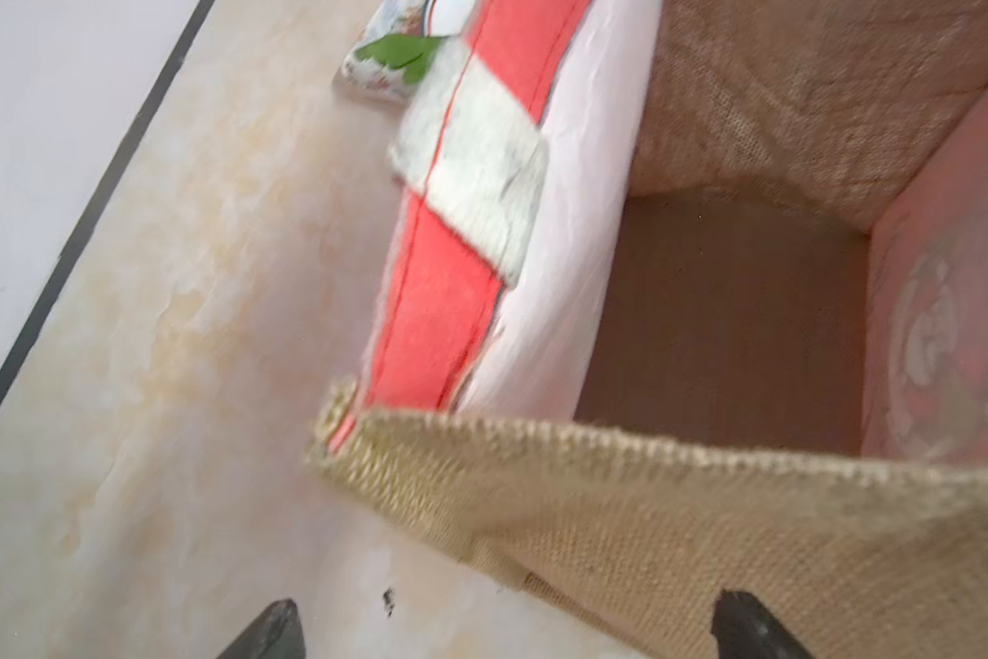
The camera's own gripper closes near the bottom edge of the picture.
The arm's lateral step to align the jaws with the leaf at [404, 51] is seven centimetres left.
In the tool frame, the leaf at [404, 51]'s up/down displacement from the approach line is seven centimetres up.
